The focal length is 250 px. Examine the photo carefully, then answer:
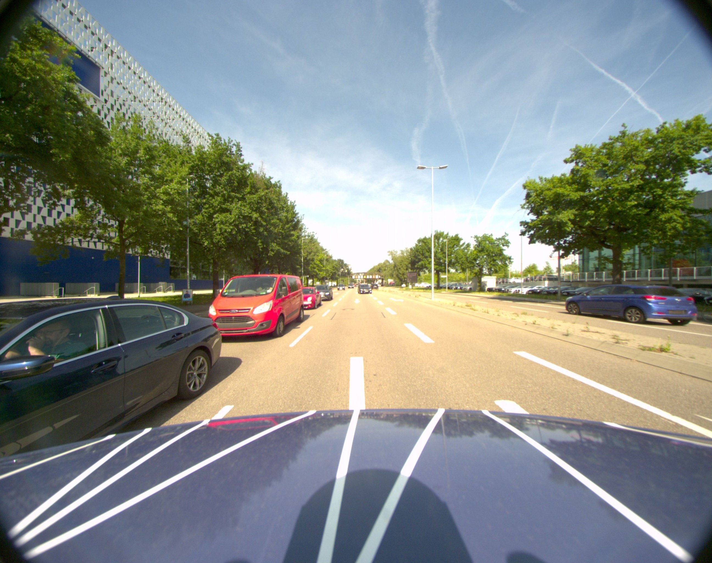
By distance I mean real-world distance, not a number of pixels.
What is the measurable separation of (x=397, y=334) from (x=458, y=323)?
3162 mm

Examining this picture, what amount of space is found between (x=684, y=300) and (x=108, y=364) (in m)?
13.8

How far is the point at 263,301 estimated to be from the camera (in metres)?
7.02

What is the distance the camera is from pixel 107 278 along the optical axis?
2799 centimetres

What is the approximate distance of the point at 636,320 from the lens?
909 centimetres

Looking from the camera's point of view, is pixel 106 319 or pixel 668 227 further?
pixel 668 227

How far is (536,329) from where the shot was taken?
7.26 m

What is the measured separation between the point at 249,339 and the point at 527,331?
7839mm

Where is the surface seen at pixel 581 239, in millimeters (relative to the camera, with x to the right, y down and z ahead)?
(19919, -3949, 22172)

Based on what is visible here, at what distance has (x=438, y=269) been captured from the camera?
58348 millimetres

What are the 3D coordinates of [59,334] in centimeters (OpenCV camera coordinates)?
(-252, 42, 212)

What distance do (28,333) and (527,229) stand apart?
2461 centimetres

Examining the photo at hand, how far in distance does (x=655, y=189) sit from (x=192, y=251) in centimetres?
3093

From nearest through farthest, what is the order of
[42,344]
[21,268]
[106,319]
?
[42,344], [106,319], [21,268]

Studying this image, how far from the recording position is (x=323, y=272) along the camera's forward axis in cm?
6975

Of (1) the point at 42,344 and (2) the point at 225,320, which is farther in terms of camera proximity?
(2) the point at 225,320

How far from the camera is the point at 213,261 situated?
24.9 meters

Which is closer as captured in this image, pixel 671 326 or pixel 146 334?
pixel 146 334

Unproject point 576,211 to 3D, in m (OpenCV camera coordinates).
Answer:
(15.26, -5.05, 17.45)

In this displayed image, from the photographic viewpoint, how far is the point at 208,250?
934 inches

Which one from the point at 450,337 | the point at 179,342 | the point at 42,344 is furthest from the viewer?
the point at 450,337

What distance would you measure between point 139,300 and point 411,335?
2499cm

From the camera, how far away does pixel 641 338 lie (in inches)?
278
